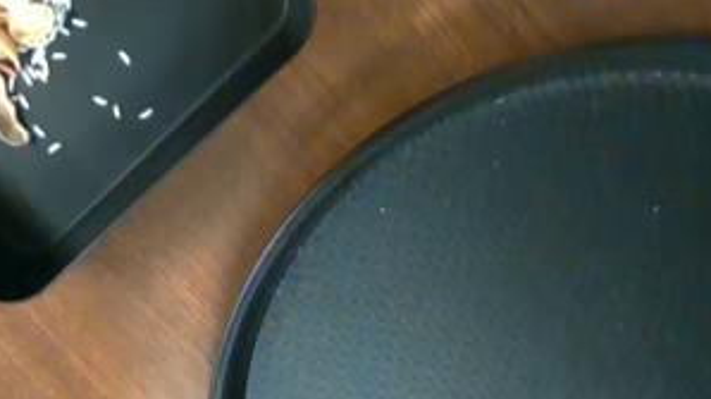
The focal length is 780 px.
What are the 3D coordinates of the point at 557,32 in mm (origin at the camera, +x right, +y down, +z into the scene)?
(81, -69, 333)

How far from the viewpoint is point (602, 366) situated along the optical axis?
1.222 feet

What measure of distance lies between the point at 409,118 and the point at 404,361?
113mm

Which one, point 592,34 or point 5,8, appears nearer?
point 5,8

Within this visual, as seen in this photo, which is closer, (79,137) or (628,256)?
(79,137)

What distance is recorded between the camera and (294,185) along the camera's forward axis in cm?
34.0

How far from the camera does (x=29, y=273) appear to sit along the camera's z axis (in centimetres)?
32.8

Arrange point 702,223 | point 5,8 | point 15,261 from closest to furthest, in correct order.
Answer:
point 5,8 < point 15,261 < point 702,223

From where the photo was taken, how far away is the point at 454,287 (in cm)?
35.6

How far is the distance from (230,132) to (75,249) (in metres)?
0.085

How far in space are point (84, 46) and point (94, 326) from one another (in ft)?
0.424

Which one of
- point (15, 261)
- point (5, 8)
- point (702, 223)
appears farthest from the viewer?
point (702, 223)

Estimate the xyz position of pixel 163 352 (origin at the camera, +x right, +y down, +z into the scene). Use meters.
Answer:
(-0.090, 0.072, 0.355)

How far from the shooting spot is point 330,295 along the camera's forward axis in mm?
352

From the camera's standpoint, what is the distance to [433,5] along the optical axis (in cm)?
32.5

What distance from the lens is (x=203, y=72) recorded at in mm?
320

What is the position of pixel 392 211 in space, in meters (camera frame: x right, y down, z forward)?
(0.015, 0.005, 0.343)

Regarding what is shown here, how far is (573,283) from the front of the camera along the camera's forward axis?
0.360 metres

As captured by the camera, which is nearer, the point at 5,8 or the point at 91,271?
the point at 5,8

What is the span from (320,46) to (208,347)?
0.481 ft

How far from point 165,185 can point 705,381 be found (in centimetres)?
25.7

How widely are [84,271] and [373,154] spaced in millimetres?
141

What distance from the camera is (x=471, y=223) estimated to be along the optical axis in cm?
34.8
